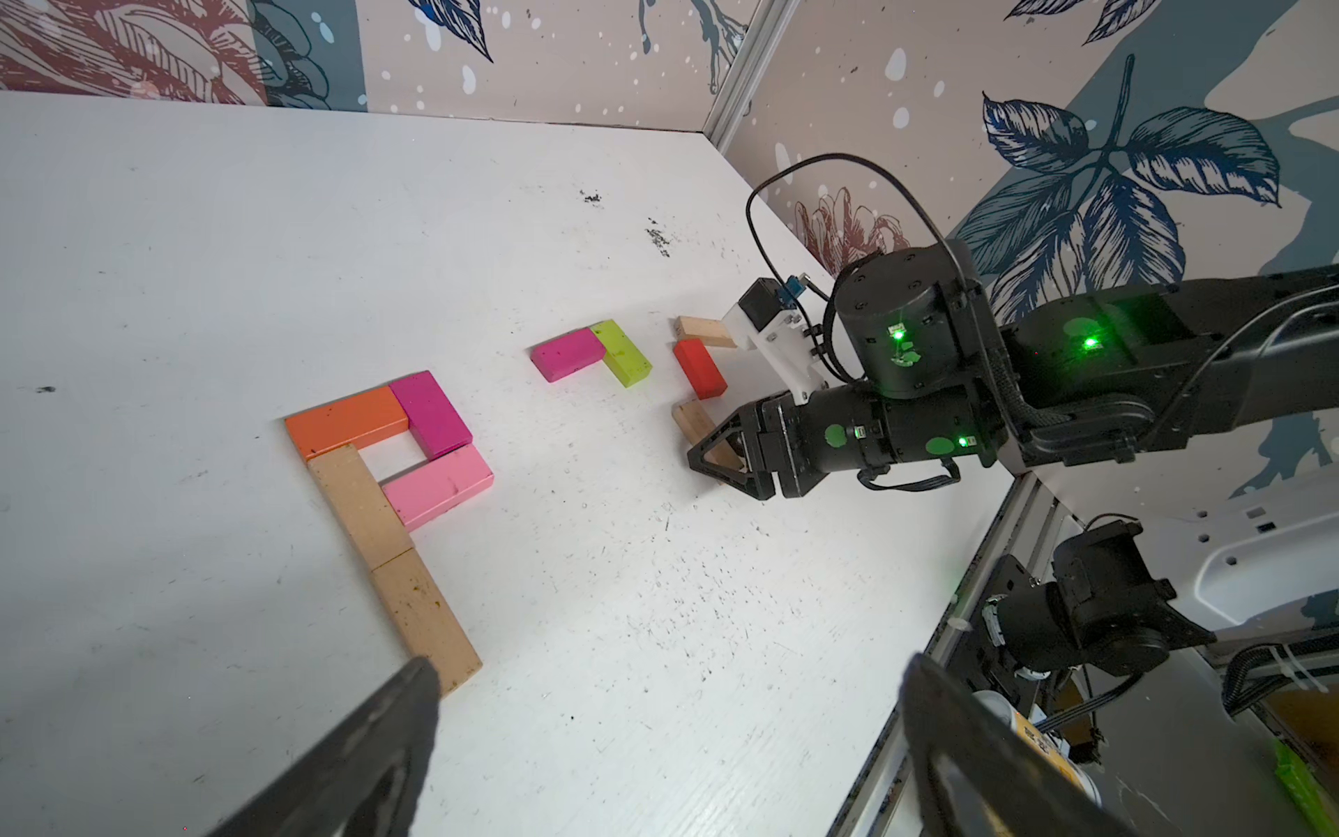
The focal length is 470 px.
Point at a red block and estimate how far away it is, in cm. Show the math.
Pixel: (699, 367)
Edges: (684, 339), (715, 396)
Span in the image = √((715 - 684)² + (396 - 339)²) = 65 px
Actual span ≈ 6.4 cm
Depth = focal length · actual span / span in the image = 470 · 6.4 / 65 = 46.3 cm
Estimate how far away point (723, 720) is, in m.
0.308
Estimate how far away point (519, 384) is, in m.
0.382
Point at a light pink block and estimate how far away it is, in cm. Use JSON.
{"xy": [453, 478], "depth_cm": 30.4}
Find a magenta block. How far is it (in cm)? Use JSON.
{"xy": [579, 350], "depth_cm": 41.0}
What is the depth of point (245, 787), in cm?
20.8
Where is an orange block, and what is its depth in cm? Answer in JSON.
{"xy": [360, 420], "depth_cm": 29.9}
